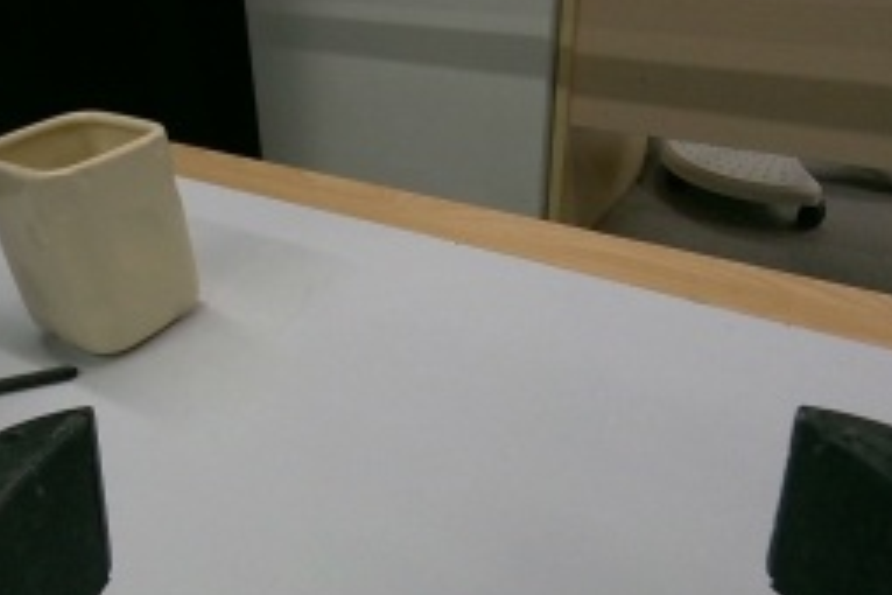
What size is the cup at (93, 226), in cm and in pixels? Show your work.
True span: about 13.5 cm
Endpoints: (57, 116), (135, 348)
Span in pixels = sqrt((135 - 57)^2 + (348 - 116)^2) = 245 px
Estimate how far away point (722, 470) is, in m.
0.32
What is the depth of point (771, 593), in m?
0.27
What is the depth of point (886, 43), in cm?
115.2
